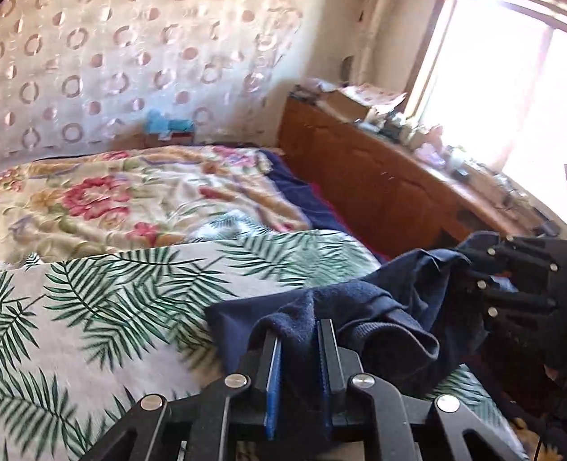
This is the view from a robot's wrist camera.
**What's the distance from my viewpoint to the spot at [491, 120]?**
It's roughly 122.0 centimeters from the lens.

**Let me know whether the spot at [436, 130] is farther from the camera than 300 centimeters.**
No.

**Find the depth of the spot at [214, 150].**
About 123.6 centimeters.

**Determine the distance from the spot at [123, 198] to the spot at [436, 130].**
It's about 153.4 centimeters.

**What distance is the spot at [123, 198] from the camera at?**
That's 80.5 centimeters.

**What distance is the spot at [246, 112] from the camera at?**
Around 190.6 centimeters.

